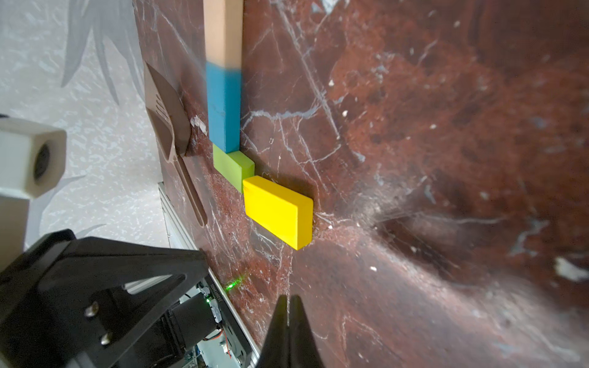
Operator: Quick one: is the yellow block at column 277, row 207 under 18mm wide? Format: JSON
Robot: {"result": false}
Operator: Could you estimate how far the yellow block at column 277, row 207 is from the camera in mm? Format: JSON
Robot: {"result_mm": 136}
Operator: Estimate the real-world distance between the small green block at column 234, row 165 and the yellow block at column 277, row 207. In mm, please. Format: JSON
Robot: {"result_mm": 57}
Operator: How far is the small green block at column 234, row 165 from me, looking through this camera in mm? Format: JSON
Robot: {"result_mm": 169}
